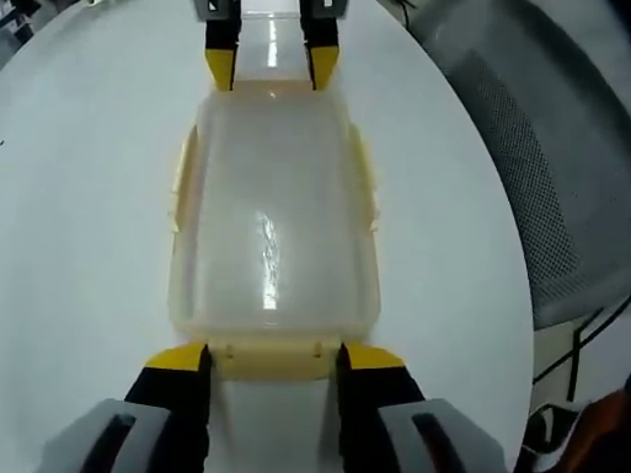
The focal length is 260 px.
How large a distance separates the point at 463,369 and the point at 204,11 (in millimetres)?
277

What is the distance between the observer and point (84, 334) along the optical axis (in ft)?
0.346

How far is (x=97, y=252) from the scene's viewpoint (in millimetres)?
125

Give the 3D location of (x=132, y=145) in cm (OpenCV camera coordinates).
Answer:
(-13.9, -6.9, 15.4)

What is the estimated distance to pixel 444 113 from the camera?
208 mm

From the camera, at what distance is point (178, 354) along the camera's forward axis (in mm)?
88

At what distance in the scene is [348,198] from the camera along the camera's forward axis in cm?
14.7

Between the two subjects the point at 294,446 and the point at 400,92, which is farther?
the point at 400,92

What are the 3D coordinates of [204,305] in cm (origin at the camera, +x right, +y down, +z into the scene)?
(-5.3, 3.4, 11.7)

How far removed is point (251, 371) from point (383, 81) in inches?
9.90

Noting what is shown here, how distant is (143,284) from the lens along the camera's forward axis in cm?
12.4

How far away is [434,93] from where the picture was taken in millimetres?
218

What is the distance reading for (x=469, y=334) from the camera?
0.139 meters

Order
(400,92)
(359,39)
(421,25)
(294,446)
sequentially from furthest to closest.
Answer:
(421,25) > (359,39) > (400,92) > (294,446)

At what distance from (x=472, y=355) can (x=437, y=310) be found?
0.147 ft

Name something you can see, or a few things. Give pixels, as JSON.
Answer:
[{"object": "white table", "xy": [59, 234]}, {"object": "clear food container", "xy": [271, 234]}]

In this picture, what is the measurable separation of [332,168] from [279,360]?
110 mm

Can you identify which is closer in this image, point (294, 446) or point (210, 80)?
point (294, 446)
